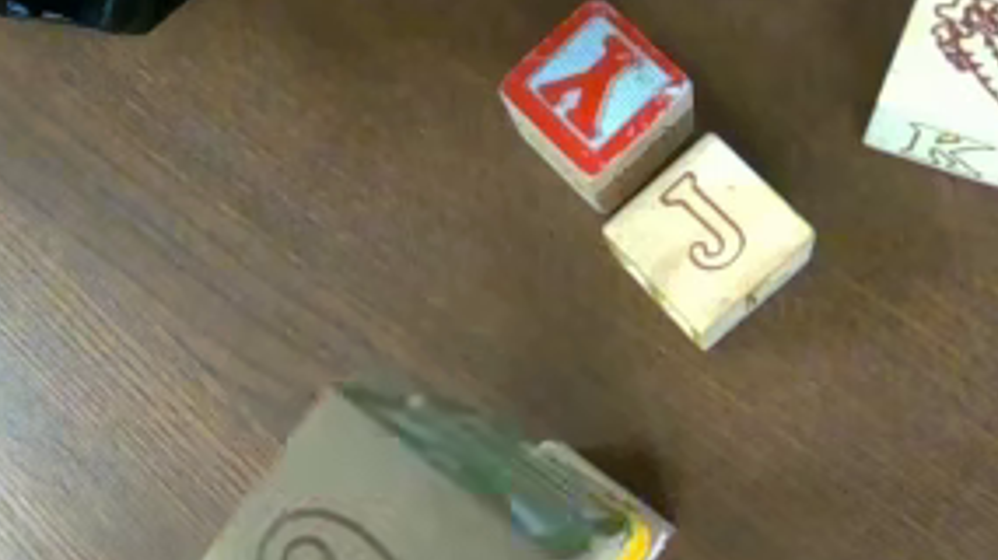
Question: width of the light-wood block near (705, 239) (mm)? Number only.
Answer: 33

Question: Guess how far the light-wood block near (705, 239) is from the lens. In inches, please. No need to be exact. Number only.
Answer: 9

